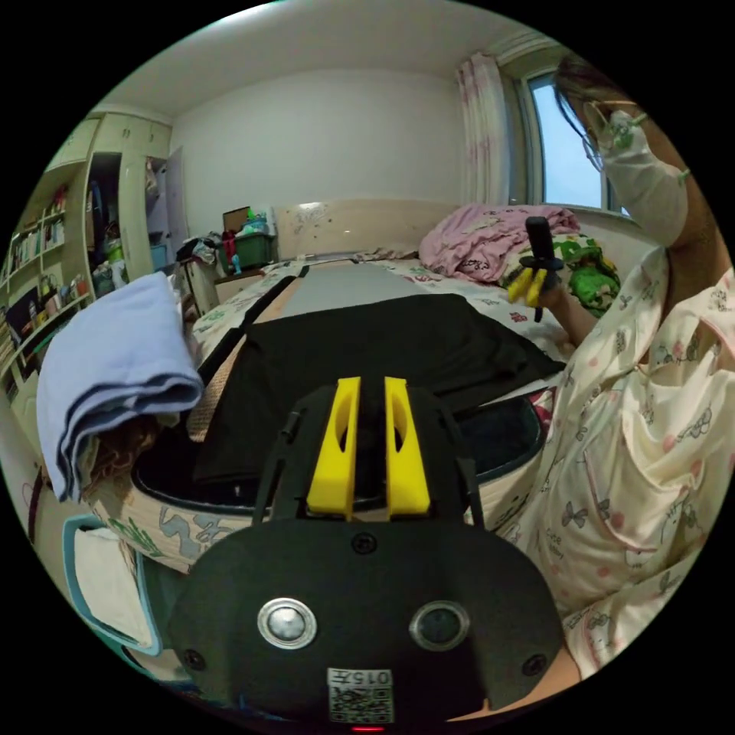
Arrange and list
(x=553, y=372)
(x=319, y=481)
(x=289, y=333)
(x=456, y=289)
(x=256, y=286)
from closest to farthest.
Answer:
(x=319, y=481) → (x=553, y=372) → (x=289, y=333) → (x=456, y=289) → (x=256, y=286)

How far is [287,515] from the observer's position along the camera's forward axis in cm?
5.6

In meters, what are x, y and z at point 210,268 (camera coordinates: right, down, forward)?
(-1.657, -1.114, 1.716)

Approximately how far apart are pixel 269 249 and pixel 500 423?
2486mm

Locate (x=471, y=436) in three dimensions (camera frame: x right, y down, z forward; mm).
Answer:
(110, 66, 213)

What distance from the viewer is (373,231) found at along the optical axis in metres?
2.008

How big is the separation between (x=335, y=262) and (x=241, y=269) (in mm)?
984

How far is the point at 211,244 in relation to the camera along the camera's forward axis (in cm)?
159.3

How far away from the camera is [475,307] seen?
22.76 inches

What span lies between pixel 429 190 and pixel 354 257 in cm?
138.3

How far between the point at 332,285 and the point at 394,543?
92.0cm

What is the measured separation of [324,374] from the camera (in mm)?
296

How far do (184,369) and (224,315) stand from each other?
0.626 metres

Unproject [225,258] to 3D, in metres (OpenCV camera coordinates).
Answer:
(-1.442, -1.166, 1.676)

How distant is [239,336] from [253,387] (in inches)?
10.01

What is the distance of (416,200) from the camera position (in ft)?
6.245

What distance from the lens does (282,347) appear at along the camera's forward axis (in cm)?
35.8

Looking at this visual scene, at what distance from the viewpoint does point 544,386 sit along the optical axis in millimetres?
259

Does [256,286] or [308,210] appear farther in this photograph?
[308,210]

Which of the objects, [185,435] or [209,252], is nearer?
[185,435]

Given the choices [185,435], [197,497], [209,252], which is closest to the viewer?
[197,497]

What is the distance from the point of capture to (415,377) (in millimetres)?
290

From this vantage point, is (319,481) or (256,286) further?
(256,286)
